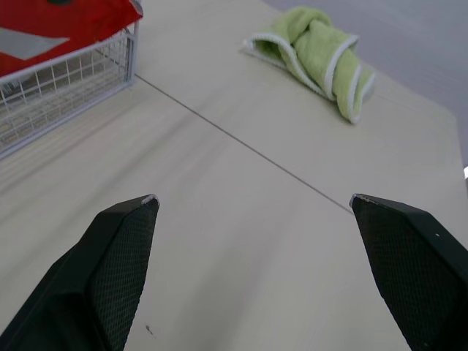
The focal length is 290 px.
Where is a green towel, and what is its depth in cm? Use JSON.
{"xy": [301, 43], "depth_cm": 41.3}
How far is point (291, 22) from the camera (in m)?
0.43
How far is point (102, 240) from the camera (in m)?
0.07
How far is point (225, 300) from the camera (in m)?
0.20
